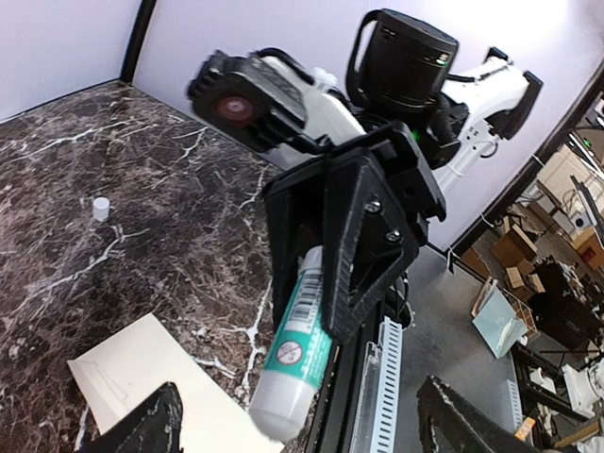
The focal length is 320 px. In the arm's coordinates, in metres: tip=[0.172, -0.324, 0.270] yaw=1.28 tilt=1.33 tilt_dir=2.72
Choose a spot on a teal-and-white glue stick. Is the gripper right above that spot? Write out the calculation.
Teal-and-white glue stick: pixel (290, 381)
Where the gripper would land: (287, 408)
Offset right in the image ≈ 0.000 m
Offset up in the image ≈ 0.009 m
Image right, in the arm's axes = (cos(yaw), sin(yaw)) = (cos(1.28), sin(1.28)) = (0.287, 0.958)
Image up, in the arm's axes = (-sin(yaw), cos(yaw)) = (-0.958, 0.287)
Move = offset right * image right + offset up * image up = 0.000 * (0.287, 0.958) + 0.009 * (-0.958, 0.287) = (-0.009, 0.003) m
Target = tip + move = (0.172, -0.324) + (-0.009, 0.003) = (0.163, -0.321) m
Distance to move = sqrt((-0.009)^2 + 0.003^2) = 0.009 m
Lined up (within 0.02 m)? 0.009 < 0.02, so yes
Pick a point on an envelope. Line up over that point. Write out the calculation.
Envelope: pixel (123, 370)
Where the gripper would land: (287, 408)
Offset right in the image ≈ -0.075 m
Offset up in the image ≈ 0.087 m
Image right, in the arm's axes = (cos(yaw), sin(yaw)) = (cos(1.28), sin(1.28)) = (0.287, 0.958)
Image up, in the arm's axes = (-sin(yaw), cos(yaw)) = (-0.958, 0.287)
Move = offset right * image right + offset up * image up = -0.075 * (0.287, 0.958) + 0.087 * (-0.958, 0.287) = (-0.105, -0.047) m
Target = tip + move = (0.172, -0.324) + (-0.105, -0.047) = (0.067, -0.371) m
Distance to move = sqrt((-0.105)^2 + (-0.047)^2) = 0.115 m
Lined up before moving (within 0.02 m)? 0.115 >= 0.02, so no
